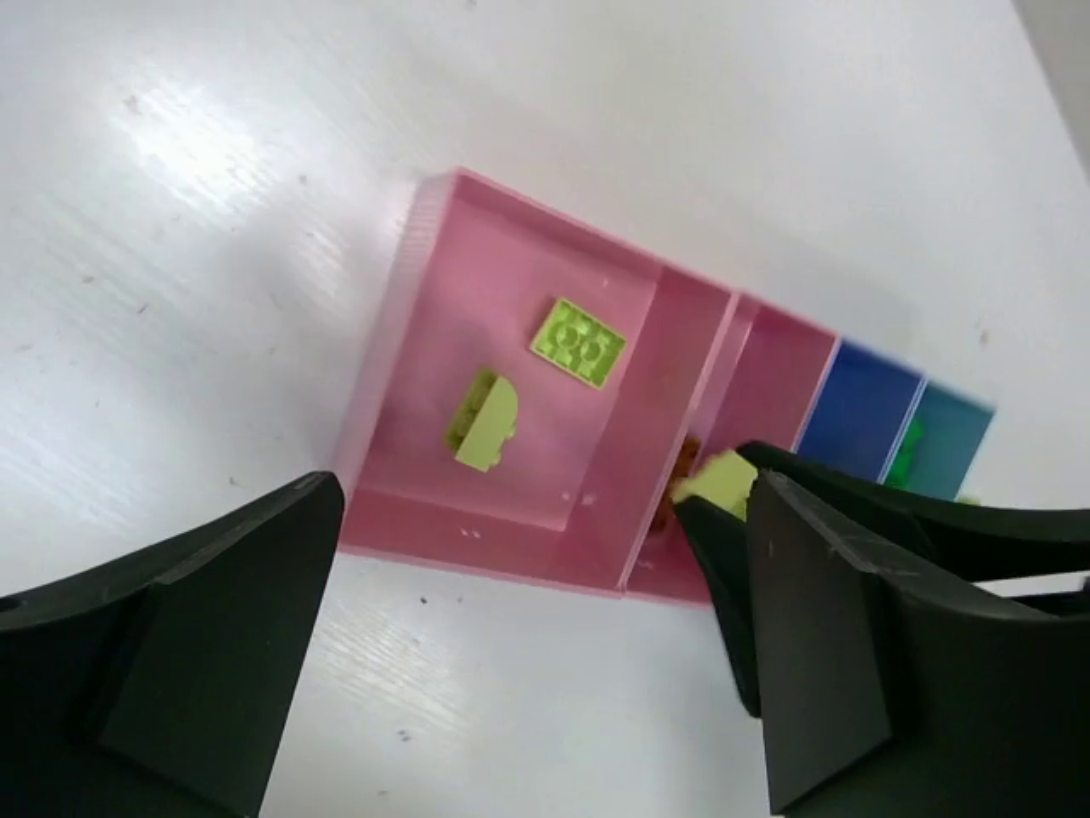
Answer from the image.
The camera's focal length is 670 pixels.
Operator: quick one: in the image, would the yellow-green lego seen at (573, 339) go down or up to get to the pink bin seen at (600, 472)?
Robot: down
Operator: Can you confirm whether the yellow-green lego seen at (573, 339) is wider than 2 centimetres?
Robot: yes
